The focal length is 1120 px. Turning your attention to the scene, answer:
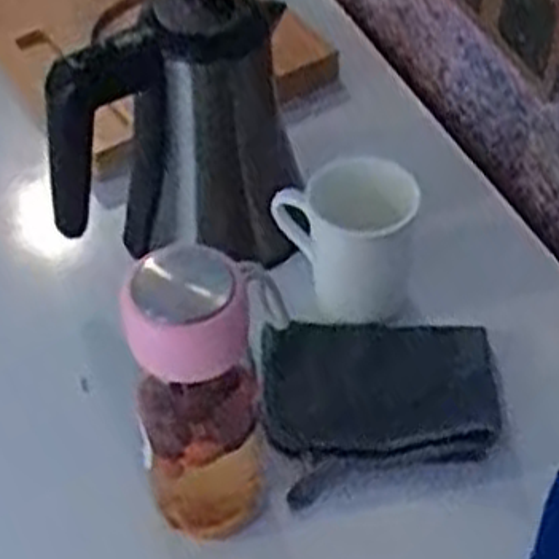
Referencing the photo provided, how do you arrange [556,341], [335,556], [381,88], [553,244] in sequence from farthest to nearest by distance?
[381,88] > [553,244] > [556,341] > [335,556]

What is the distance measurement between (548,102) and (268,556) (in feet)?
1.20

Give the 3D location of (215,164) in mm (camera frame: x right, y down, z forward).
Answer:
(-43, -77, 759)

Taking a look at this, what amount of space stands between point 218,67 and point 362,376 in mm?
216

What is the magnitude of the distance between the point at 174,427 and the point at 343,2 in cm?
55.4

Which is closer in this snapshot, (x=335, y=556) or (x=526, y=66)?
(x=335, y=556)

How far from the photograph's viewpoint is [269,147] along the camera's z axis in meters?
0.77

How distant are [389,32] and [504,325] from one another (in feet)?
1.06

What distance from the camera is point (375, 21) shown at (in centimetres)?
99.0

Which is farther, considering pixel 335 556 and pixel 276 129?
pixel 276 129

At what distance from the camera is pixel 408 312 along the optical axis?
766mm

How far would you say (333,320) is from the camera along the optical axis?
0.76 metres

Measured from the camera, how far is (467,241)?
2.675 ft

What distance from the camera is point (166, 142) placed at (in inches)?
29.51

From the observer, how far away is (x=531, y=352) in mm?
745

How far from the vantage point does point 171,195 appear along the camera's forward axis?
0.78m

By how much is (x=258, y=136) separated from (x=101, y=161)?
0.12 metres

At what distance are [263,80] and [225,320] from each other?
0.24 m

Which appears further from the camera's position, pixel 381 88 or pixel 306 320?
pixel 381 88

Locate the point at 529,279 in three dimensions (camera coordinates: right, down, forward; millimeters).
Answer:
(180, 0, 794)

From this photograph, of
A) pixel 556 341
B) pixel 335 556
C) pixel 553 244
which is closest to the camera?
pixel 335 556

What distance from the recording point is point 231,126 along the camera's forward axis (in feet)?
2.43

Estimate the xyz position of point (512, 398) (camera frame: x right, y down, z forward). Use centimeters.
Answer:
(15.0, 7.7, 71.3)
